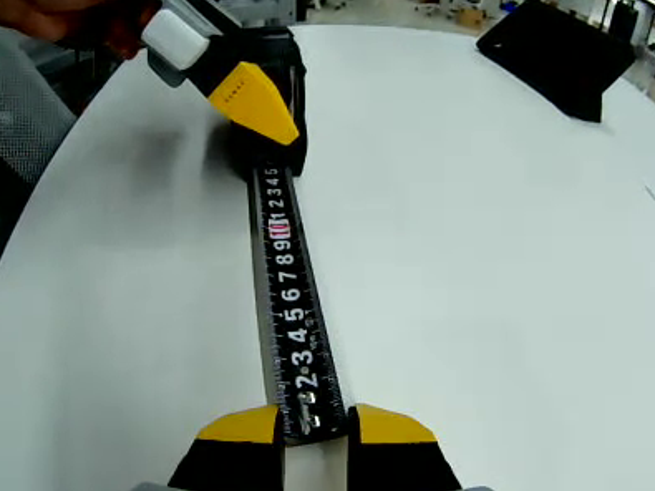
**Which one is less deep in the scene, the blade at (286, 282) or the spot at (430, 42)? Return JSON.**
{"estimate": "blade at (286, 282)"}

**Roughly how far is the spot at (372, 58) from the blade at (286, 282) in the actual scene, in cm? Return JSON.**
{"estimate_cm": 34.2}

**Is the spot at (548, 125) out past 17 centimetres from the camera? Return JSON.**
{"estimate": true}

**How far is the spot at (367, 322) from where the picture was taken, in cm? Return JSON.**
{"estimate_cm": 15.9}

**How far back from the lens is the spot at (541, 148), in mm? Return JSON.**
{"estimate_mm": 277}

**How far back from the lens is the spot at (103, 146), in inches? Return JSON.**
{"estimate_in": 9.5}

